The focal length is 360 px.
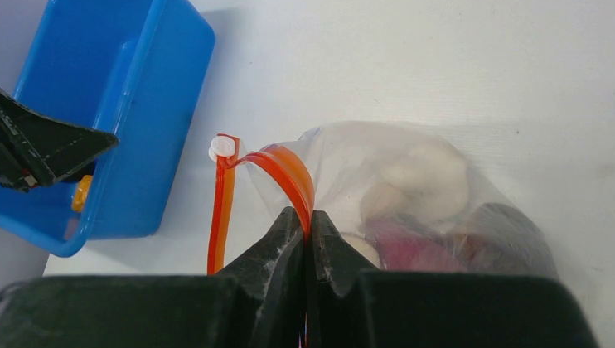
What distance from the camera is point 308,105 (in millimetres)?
445

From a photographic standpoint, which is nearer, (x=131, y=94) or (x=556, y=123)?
(x=556, y=123)

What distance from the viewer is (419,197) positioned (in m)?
0.35

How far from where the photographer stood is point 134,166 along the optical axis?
0.44 m

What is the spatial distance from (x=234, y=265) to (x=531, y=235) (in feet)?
0.97

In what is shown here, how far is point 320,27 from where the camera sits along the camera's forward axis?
467 mm

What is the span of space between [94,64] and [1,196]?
25.2cm

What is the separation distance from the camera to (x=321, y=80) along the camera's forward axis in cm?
44.5

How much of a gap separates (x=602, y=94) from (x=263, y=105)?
1.182ft

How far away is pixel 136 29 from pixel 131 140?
0.936 ft

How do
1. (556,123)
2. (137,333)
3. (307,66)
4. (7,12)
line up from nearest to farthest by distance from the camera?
(137,333)
(556,123)
(307,66)
(7,12)

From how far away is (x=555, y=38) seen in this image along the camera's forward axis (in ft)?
1.08

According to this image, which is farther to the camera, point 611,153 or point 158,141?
point 158,141

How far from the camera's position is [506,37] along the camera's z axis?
0.35m

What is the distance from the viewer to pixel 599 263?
0.28 metres

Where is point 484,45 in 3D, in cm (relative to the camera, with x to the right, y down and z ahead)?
(18.0, -13.0, 35.9)

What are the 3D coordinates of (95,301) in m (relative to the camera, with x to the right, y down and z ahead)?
(-0.019, 0.012, 0.032)

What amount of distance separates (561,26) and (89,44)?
650 mm

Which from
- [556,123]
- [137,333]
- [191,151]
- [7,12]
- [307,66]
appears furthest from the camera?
[7,12]

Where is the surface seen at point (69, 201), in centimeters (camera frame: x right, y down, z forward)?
(-40.7, 4.7, 60.8)

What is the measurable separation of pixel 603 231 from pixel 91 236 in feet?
1.69

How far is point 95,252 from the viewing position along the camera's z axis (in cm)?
57.5

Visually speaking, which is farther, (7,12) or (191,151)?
(7,12)
